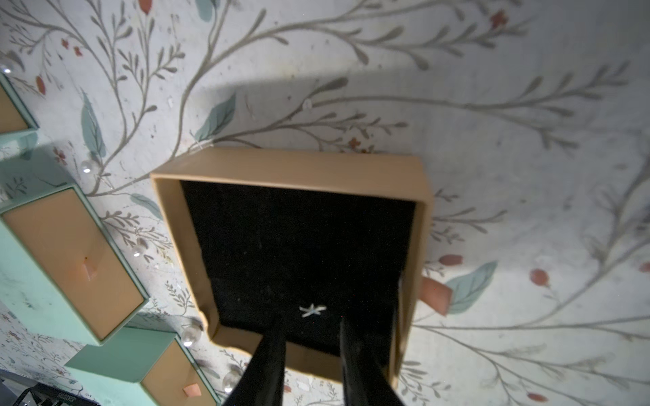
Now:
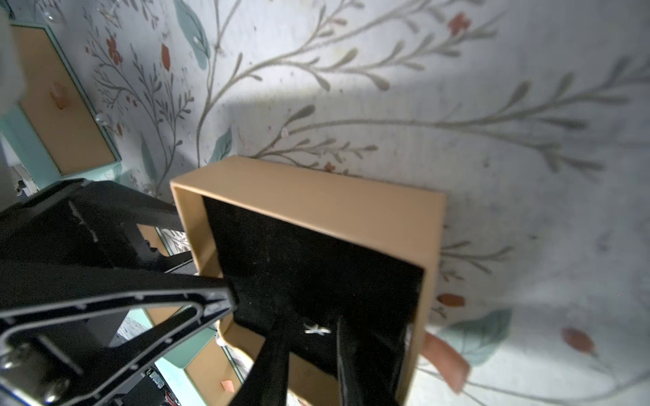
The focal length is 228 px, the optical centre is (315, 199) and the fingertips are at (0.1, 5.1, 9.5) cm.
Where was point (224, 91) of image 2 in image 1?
[234, 50]
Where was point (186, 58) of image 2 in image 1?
[179, 3]
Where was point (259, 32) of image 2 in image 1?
out of view
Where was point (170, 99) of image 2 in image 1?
[144, 52]
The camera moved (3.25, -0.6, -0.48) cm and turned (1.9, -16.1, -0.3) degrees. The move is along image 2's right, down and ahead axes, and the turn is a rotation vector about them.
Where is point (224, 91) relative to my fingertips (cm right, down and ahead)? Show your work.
Match in image 1: (234, 50)
Lens distortion: small
Without the rotation = (234, 50) rotated by (-1.9, 16.1, 0.3) degrees = (303, 68)
Shift in x = 303 − 224 = 79 px
Pixels from centre = 303 − 315 = -12 px
Depth = (focal length × move right − pixels from centre × move ahead) ÷ shift = (228 × 3.25 − (-12) × (-0.48)) ÷ 79 = (741 − 5.76) ÷ 79 = 735.24 ÷ 79 = 9.3 cm
Right of the camera ≈ -3.7 cm
Down from the camera ≈ -4.1 cm
From the fingertips = (right, down, depth) − fingertips = (-3.7, -4.1, 9.3) − (0.1, 5.1, 9.5) = (-3.8, -9.2, -0.2) cm
If I closed now, would that point be between the fingertips? no
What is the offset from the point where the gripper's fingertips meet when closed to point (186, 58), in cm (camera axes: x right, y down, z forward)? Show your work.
Match in image 1: (179, 3)
Lens distortion: small
Without the rotation = (179, 3) rotated by (-1.9, 16.1, 0.3) degrees = (258, 36)
Shift in x = 258 − 186 = 72 px
Pixels from centre = 258 − 315 = -57 px
Depth = (focal length × move right − pixels from centre × move ahead) ÷ shift = (228 × 3.25 − (-57) × (-0.48)) ÷ 72 = (741 − 27.36) ÷ 72 = 713.64 ÷ 72 = 9.9 cm
Right of the camera ≈ -5.6 cm
Down from the camera ≈ -5.7 cm
From the fingertips = (right, down, depth) − fingertips = (-5.6, -5.7, 9.9) − (0.1, 5.1, 9.5) = (-5.7, -10.8, 0.4) cm
If I closed now, would that point be between the fingertips? no
